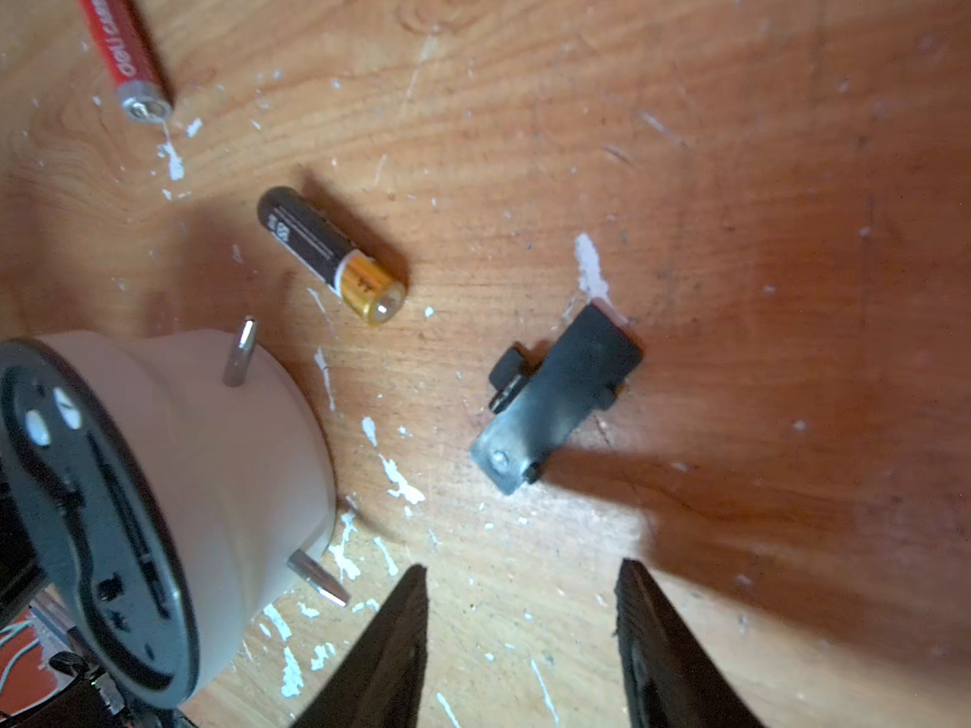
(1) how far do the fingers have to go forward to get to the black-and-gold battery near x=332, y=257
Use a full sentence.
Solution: Projected onto the approach axis, the distance from the fingertips to the black-and-gold battery near x=332, y=257 comes to 4.7 cm.
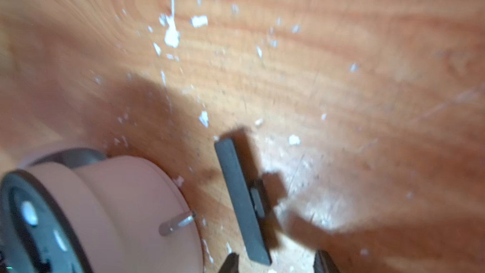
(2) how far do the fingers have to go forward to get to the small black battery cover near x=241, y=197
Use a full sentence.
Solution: Projected onto the approach axis, the distance from the fingertips to the small black battery cover near x=241, y=197 comes to 2.2 cm.
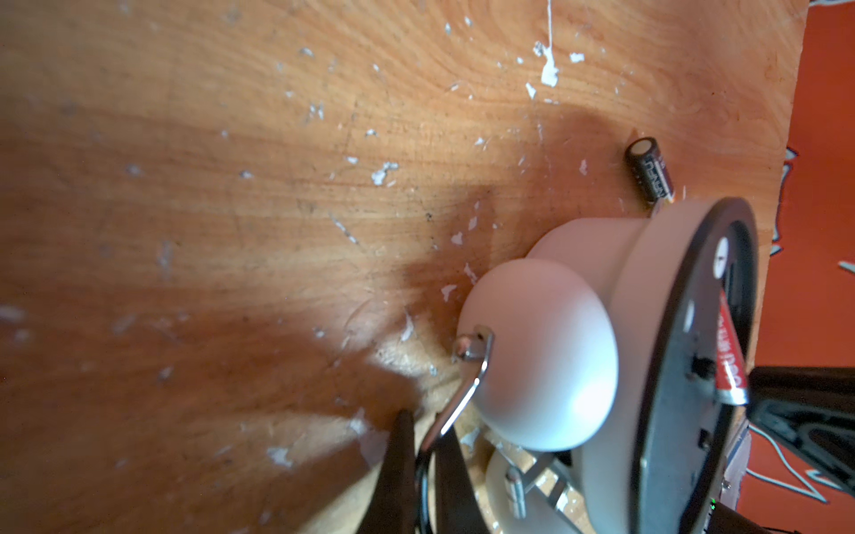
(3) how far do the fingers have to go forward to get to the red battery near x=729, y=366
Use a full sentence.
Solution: Projected onto the approach axis, the distance from the fingertips to the red battery near x=729, y=366 comes to 2.2 cm.
